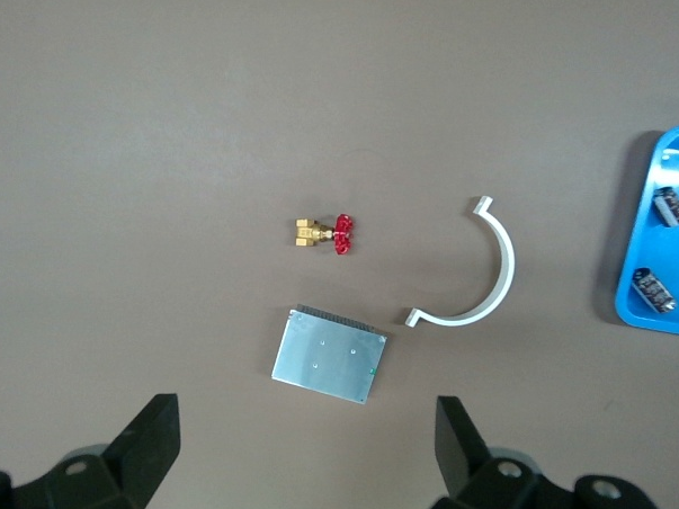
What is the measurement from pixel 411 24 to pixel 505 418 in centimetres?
55.3

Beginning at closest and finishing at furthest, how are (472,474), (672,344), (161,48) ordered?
(472,474), (161,48), (672,344)

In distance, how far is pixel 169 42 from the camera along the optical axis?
1.818 feet

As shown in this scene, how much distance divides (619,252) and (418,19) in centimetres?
41.3

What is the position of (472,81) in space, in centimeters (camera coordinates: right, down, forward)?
(17.2, -22.4, 56.5)

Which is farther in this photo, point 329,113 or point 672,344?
point 672,344

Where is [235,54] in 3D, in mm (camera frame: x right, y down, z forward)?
(-133, -257, 557)

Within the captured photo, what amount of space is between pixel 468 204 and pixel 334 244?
0.191m

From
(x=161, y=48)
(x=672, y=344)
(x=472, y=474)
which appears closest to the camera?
(x=472, y=474)

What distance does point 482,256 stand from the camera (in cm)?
59.5

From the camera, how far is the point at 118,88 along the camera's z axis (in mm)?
560

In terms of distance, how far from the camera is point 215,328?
0.604 metres

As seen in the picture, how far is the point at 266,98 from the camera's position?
56.5 cm

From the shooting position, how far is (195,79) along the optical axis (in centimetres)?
56.1

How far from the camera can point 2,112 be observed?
56.1 cm

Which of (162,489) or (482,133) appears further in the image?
(162,489)

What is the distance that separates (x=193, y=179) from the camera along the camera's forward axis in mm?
577

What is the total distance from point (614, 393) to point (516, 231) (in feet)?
0.915

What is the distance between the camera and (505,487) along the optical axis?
0.322 feet

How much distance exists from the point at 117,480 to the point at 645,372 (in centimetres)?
71.7

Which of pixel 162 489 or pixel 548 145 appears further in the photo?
pixel 162 489

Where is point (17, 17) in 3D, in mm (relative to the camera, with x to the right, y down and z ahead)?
(-409, -301, 547)

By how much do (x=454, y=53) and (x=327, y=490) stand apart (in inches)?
24.88
